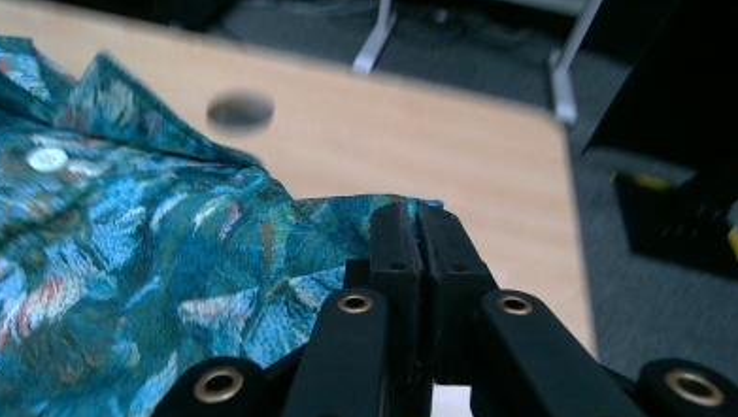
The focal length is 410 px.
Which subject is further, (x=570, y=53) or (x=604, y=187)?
(x=570, y=53)

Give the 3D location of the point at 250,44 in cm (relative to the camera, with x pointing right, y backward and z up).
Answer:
(-43.7, -151.3, 60.5)

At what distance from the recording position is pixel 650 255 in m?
1.017

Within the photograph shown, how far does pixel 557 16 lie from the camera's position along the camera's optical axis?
168.9 centimetres

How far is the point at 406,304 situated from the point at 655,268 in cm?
117.6

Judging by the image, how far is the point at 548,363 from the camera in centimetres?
5.4

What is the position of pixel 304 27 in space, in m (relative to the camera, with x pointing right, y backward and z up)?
(-0.256, -1.643, 0.725)

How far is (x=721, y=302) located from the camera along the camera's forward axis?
37.71 inches

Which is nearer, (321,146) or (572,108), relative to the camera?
(321,146)

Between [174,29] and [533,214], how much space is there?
1.490 m

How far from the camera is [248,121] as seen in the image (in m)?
0.304

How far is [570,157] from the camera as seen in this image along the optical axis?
49.47 inches

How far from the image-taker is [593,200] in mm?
1135

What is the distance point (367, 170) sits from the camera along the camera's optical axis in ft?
0.921

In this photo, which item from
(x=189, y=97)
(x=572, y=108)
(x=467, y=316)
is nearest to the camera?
(x=467, y=316)

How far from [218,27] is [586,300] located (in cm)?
168.5

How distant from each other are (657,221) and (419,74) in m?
0.894

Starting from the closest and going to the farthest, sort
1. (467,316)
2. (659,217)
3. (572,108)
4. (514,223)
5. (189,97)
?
(467,316) < (514,223) < (189,97) < (659,217) < (572,108)

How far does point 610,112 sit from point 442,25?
107.0 cm

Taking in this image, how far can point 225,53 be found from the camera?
358mm

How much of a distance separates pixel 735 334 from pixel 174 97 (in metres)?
1.196

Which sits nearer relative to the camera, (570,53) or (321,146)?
(321,146)

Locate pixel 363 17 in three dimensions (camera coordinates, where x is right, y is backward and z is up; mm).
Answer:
(-23, -1738, 809)
